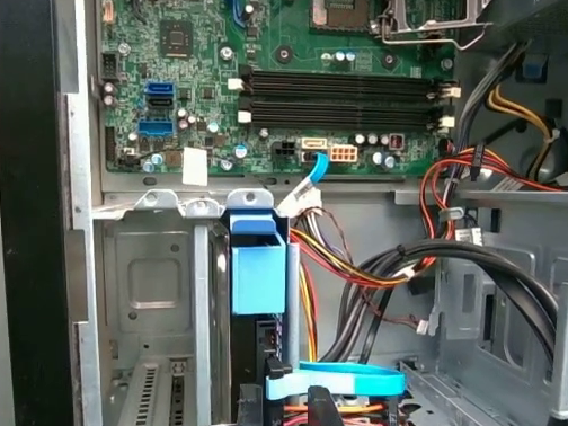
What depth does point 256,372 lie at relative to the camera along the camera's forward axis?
6.98 inches

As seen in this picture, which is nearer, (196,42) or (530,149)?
(196,42)

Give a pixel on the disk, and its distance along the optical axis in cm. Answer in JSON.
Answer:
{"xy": [258, 269], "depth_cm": 17.1}

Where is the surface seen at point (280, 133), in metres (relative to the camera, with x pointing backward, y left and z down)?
(-0.312, 0.003, -0.054)

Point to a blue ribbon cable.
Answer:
[338,380]

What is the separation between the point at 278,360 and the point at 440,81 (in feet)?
0.77

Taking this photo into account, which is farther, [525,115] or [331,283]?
[331,283]

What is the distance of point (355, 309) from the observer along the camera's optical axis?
0.28m

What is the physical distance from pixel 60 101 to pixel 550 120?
1.179ft

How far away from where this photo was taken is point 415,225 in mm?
352

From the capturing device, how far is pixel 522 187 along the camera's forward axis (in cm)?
32.1

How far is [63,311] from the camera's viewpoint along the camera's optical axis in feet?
0.46

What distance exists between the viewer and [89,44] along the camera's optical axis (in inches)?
10.47

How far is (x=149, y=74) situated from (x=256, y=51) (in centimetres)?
7.3

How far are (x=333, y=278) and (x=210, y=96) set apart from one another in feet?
0.53

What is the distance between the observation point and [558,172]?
36.2cm

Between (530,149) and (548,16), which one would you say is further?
(530,149)

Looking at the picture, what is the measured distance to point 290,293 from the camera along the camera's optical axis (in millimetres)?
182

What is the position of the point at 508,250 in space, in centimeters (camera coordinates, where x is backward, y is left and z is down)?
(-27.8, -13.6, 2.3)
